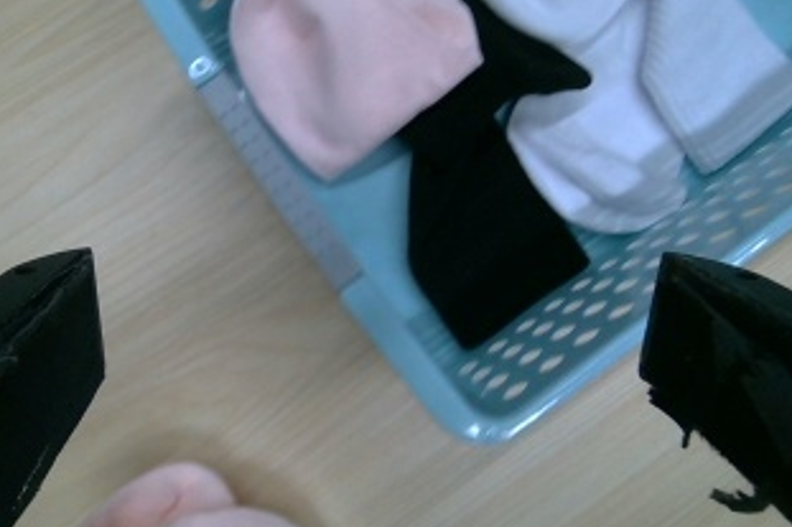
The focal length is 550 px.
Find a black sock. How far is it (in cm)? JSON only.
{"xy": [474, 227], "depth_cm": 24.6}
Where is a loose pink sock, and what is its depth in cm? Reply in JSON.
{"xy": [189, 505], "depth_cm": 22.7}
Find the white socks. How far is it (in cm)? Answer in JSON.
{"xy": [607, 75], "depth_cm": 25.8}
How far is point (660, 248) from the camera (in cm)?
21.5
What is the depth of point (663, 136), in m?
0.258
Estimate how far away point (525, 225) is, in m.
0.247
